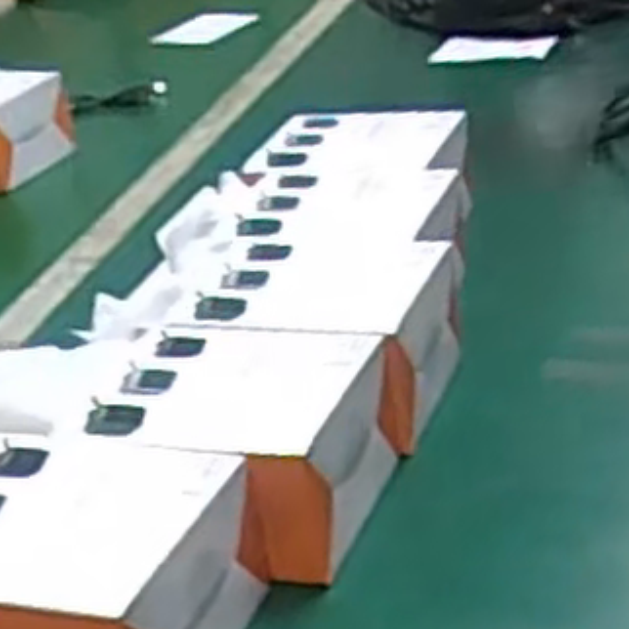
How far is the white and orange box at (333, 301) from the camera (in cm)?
64.5
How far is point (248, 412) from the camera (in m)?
0.533
